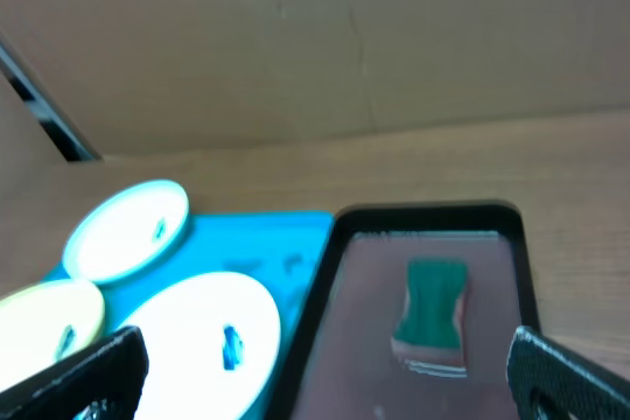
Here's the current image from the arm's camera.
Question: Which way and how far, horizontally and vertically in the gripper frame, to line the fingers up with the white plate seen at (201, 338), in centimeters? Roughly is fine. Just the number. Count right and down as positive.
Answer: (-13, 20)

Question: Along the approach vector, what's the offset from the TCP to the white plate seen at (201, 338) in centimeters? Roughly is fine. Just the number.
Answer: 22

